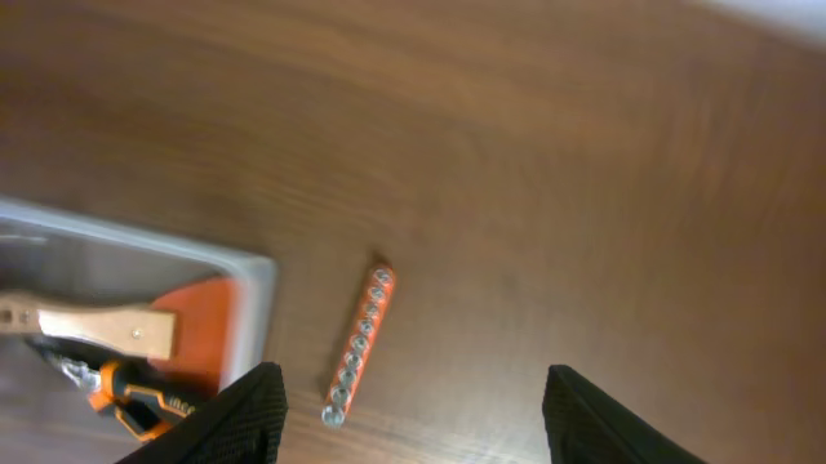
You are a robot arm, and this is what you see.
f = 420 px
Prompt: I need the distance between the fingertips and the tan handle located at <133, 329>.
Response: 283 millimeters.

